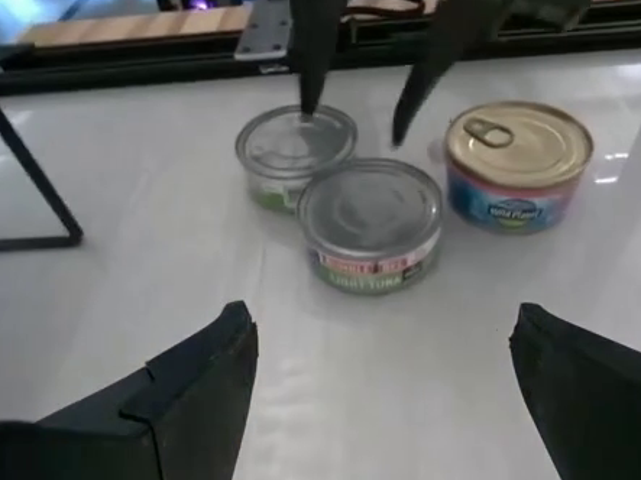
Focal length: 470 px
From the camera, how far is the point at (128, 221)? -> About 34.0 cm
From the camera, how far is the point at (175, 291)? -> About 29.0 cm
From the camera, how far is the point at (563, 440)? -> About 8.3 cm
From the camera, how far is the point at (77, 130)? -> About 43.3 cm
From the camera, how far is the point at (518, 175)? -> About 26.3 cm
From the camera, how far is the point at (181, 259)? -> About 30.7 cm
